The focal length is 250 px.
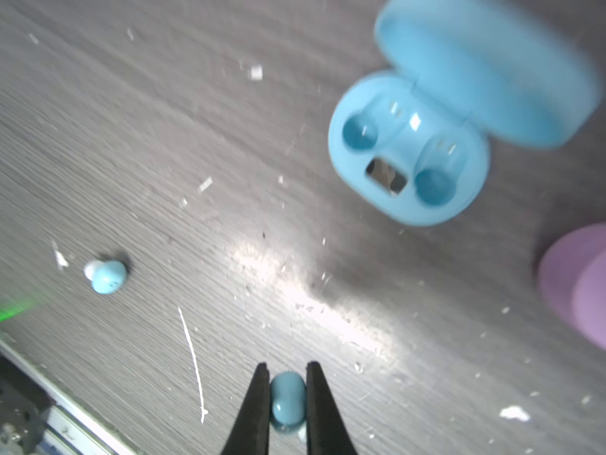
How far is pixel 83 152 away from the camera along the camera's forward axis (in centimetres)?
14.7

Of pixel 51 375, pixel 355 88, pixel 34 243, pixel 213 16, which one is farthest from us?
pixel 51 375

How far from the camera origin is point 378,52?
10.8 centimetres

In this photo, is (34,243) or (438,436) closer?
(438,436)

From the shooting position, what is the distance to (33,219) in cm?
16.6

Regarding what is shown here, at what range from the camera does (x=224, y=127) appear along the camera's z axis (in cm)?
12.7

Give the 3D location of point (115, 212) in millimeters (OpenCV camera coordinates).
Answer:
(-116, -9, 151)

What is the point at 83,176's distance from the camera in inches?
5.93

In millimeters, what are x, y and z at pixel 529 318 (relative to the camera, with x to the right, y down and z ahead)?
(98, 37, 116)

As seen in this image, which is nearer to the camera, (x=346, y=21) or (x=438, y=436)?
(x=346, y=21)

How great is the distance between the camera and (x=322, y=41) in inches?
4.37

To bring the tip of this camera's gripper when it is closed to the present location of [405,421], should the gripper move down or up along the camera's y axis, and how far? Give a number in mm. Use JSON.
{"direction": "down", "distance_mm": 45}

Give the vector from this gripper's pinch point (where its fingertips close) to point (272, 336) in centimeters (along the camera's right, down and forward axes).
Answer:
(-1.4, 0.7, 5.0)

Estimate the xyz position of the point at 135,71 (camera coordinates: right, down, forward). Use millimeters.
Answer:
(-89, -77, 131)

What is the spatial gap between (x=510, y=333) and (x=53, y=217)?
269 millimetres

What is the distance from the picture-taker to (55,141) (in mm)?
150

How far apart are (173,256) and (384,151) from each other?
4.97 inches

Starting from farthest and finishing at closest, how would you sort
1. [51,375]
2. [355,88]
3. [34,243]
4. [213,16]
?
[51,375]
[34,243]
[213,16]
[355,88]

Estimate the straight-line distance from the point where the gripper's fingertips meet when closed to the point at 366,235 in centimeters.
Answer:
6.5

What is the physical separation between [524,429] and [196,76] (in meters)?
0.23

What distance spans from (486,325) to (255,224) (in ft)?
0.39

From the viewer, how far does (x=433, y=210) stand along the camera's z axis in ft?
0.32

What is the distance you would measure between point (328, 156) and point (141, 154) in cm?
10.5

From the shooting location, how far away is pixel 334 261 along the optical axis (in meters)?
0.13

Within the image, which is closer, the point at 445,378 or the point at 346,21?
the point at 346,21

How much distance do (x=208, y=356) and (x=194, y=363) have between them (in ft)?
0.04

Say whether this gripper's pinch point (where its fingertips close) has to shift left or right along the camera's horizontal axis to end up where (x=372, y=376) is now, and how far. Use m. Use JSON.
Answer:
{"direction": "right", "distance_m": 0.041}
